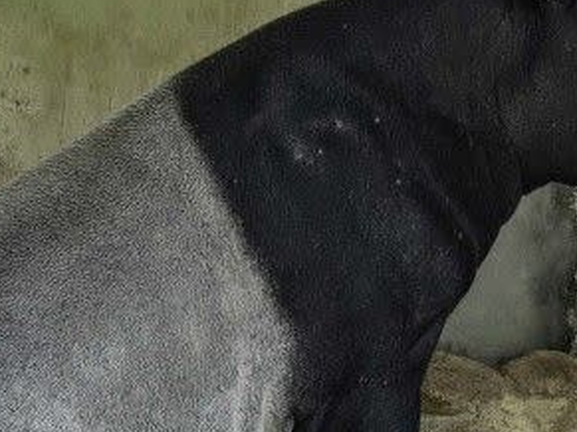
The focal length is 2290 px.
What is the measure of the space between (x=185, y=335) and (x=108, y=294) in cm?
17

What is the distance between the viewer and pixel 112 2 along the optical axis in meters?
5.94

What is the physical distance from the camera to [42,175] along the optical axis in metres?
4.53

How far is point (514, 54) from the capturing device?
459 centimetres

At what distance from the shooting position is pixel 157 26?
5940 mm

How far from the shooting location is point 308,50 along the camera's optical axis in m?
4.56

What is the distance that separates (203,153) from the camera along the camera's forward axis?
449 cm

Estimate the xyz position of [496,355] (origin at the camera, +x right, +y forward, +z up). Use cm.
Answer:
(56, 613, -38)

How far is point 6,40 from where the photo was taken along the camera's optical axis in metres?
5.94

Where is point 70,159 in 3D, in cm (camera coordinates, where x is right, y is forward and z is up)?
(-43, 455, 11)

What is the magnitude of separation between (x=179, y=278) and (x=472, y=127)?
2.30 ft

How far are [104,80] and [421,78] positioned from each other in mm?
1533

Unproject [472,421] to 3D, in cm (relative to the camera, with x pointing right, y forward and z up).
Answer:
(45, 562, -51)

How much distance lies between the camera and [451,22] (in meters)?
4.59

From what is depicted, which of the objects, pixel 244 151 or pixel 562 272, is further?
pixel 562 272

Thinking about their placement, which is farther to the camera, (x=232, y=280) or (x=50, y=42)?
(x=50, y=42)

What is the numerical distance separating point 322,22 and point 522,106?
44 cm

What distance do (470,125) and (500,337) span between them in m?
1.60

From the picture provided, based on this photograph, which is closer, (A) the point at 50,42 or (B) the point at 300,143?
(B) the point at 300,143

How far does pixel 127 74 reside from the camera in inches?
233

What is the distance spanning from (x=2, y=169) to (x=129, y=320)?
175cm
